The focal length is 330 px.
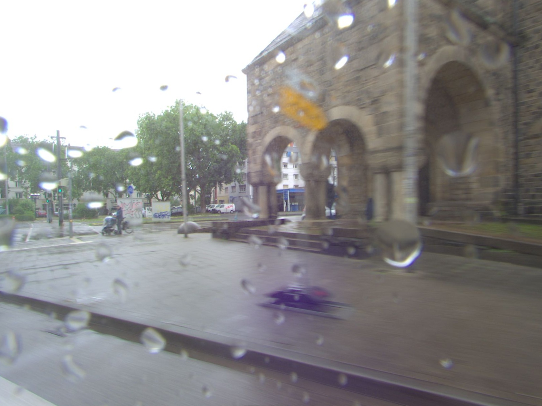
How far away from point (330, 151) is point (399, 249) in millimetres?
4462

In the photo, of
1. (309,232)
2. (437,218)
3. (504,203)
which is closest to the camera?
(309,232)

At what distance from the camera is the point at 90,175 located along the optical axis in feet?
244

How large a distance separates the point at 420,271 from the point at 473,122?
8.21m

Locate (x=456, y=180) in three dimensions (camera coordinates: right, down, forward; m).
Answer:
(6.79, -0.77, 12.67)

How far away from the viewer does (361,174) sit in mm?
16062

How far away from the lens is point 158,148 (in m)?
58.3

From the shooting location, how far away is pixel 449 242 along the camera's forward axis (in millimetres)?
7584

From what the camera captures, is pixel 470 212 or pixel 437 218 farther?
pixel 437 218

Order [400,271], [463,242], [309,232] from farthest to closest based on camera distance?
[309,232] > [463,242] > [400,271]

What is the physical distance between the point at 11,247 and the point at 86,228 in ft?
35.5

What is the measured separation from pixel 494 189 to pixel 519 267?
632 centimetres

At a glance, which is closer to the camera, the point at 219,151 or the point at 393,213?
the point at 393,213

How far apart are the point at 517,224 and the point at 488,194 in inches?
50.7

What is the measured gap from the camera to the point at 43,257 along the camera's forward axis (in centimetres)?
944

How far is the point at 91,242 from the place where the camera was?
45.3ft

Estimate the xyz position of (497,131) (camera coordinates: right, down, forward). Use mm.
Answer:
(7643, -2322, 11741)

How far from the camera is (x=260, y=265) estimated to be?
7.17 metres

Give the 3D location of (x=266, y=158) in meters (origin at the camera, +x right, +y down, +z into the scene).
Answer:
(-0.19, -1.71, 13.26)

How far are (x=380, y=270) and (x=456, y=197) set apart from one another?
7859mm

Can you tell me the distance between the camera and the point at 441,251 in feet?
25.4

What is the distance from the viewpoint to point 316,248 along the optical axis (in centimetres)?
880

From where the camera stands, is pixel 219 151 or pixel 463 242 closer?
pixel 463 242
